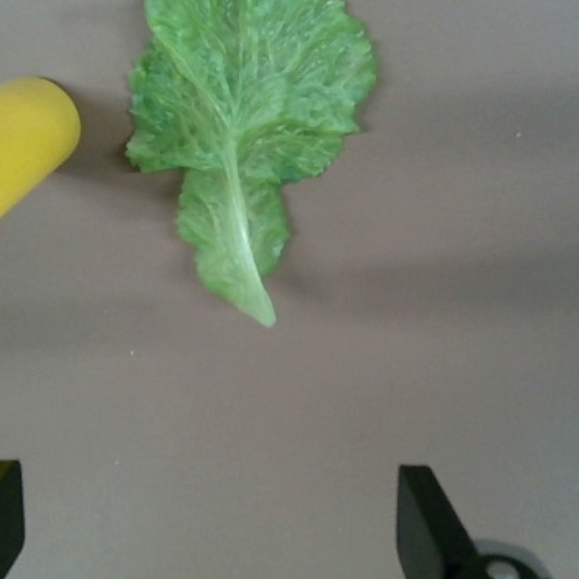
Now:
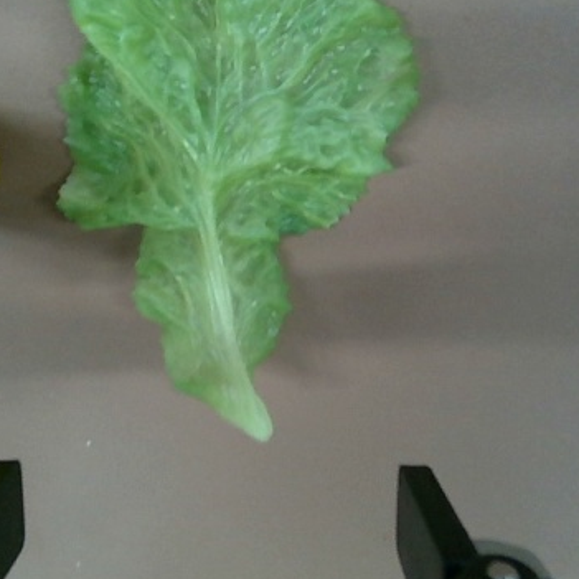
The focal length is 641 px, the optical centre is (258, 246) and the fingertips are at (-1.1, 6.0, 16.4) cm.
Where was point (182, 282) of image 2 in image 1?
[212, 210]
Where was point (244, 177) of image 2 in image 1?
[257, 135]
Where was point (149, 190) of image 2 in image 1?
[191, 143]
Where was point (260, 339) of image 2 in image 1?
[267, 256]
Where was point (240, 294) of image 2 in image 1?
[252, 220]
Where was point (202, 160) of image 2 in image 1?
[228, 120]
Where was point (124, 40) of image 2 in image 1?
[180, 36]
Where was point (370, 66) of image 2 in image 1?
[343, 58]
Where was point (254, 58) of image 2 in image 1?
[265, 52]
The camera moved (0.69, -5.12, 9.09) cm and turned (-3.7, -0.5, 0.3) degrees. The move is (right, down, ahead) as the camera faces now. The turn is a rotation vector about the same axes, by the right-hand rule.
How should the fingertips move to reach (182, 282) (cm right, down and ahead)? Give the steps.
Same point in image 1: (212, 210)
Lens distortion: small
Corrected for the turn = (212, 210) rotated by (3.7, 0.5, -0.3) degrees = (217, 169)
Disparity in y = 169 − 282 = -113 px
Pixels from centre = 169 − 246 = -77 px
Depth = (focal length × move down − pixels from centre × move ahead) / disparity = (641 × (-5.12) − (-77) × 9.09) / (-113) = (-3281.92 − (-699.93)) / (-113) = -2581.99 / (-113) = 22.8 cm
Right of the camera = (x − centre x) × depth / focal length = (182 − 258) × 22.8 / 641 = -2.7 cm
Down from the camera = (y − centre y) × depth / focal length = (282 − 246) × 22.8 / 641 = 1.3 cm
From the fingertips = (right, down, depth) − fingertips = (-2.7, 1.3, 22.8) − (-1.1, 6.0, 16.4) = (-1.6, -4.7, 6.4) cm
Would the fingertips close on that exact spot? no
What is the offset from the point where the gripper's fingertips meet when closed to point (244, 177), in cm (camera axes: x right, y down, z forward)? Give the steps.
Same point in image 1: (257, 135)
Lens distortion: small
Corrected for the turn = (257, 135) rotated by (3.7, 0.5, -0.3) degrees = (262, 92)
Disparity in y = 92 − 177 = -85 px
Pixels from centre = 92 − 246 = -154 px
Depth = (focal length × move down − pixels from centre × move ahead) / disparity = (641 × (-5.12) − (-154) × 9.09) / (-85) = (-3281.92 − (-1399.86)) / (-85) = -1882.06 / (-85) = 22.1 cm
Right of the camera = (x − centre x) × depth / focal length = (244 − 258) × 22.1 / 641 = -0.5 cm
Down from the camera = (y − centre y) × depth / focal length = (177 − 246) × 22.1 / 641 = -2.4 cm
From the fingertips = (right, down, depth) − fingertips = (-0.5, -2.4, 22.1) − (-1.1, 6.0, 16.4) = (0.6, -8.4, 5.7) cm
Would the fingertips close on that exact spot? no
